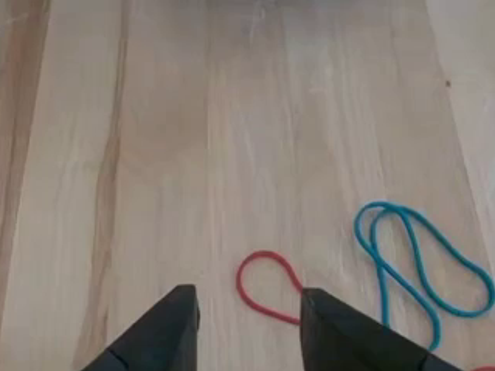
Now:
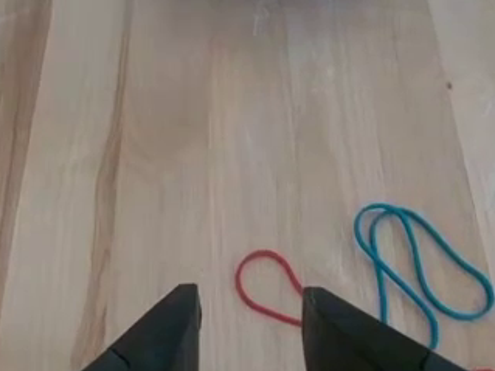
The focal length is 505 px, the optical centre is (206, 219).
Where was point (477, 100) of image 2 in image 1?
[475, 96]
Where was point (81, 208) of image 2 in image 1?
[81, 212]
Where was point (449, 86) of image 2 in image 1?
[447, 83]
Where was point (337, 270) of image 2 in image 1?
[338, 270]
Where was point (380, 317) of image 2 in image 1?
[382, 316]
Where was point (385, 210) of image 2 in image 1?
[385, 208]
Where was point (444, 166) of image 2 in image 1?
[444, 164]
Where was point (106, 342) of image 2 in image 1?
[106, 344]
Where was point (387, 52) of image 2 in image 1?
[384, 50]
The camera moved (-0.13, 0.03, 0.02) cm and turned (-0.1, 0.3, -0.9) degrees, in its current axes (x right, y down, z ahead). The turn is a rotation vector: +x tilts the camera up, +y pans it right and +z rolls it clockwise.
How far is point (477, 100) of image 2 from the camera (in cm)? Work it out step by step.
In image 1: (475, 96)
Lens distortion: small
With the camera's turn undone = (475, 96) rotated by (0.1, -0.3, 0.9) degrees = (474, 100)
Disparity in x = 474 − 477 = -3 px, too small to triangulate
Estimated depth ≈ 29.2 cm
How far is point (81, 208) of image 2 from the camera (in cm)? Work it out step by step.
In image 1: (81, 212)
Lens distortion: small
With the camera's turn undone = (81, 212) rotated by (0.1, -0.3, 0.9) degrees = (78, 209)
Disparity in x = 78 − 81 = -3 px, too small to triangulate
Estimated depth ≈ 24.7 cm
